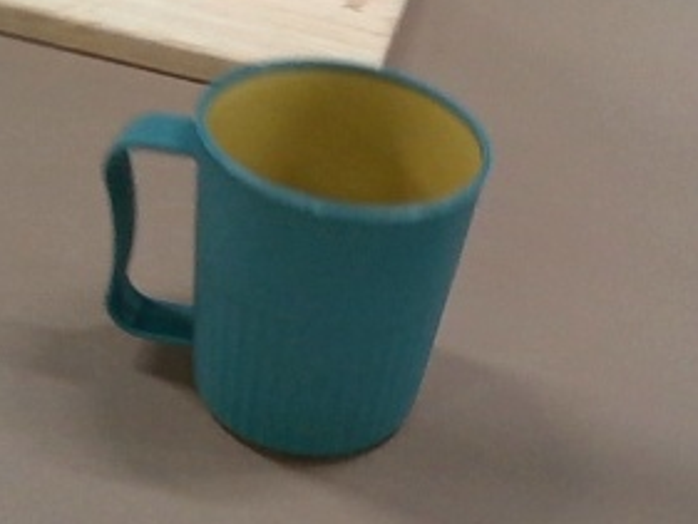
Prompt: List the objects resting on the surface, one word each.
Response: mug, board

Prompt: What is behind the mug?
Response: A light wooden board

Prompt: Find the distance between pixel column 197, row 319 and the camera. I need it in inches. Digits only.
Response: 11.6

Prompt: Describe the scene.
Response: A teal mug with a yellow interior stands upright on a plain brownish-grey surface, its handle pointing left. Behind it, at the top left, is the edge of a light wooden board. The image is slightly blurry.

